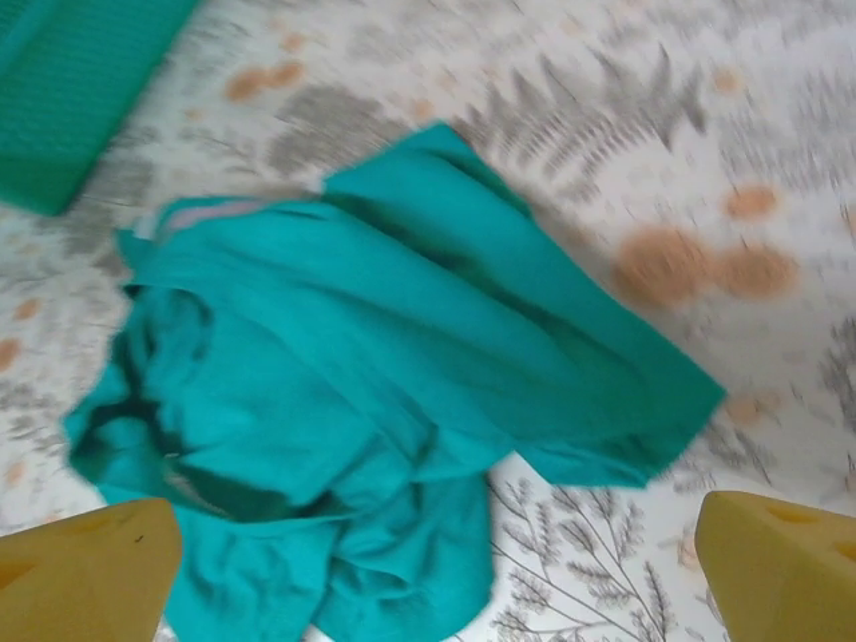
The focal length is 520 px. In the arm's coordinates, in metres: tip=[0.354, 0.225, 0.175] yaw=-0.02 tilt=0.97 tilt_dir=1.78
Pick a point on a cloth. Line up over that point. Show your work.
Cloth: at (331, 357)
Going straight down, the gripper lands at: (551, 562)
Offset right in the image ≈ -0.083 m
Offset up in the image ≈ 0.086 m
Image right, in the arm's axes = (cos(yaw), sin(yaw)) = (cos(-0.02), sin(-0.02)) = (1.000, -0.020)
Image up, in the arm's axes = (-sin(yaw), cos(yaw)) = (0.020, 1.000)
Move = offset right * image right + offset up * image up = -0.083 * (1.000, -0.020) + 0.086 * (0.020, 1.000) = (-0.081, 0.088) m
New position = tip + move = (0.354, 0.225) + (-0.081, 0.088) = (0.273, 0.313) m
Distance to move = sqrt((-0.081)^2 + 0.088^2) = 0.120 m
Lined up to begin with (within 0.02 m)? 0.120 >= 0.02, so no
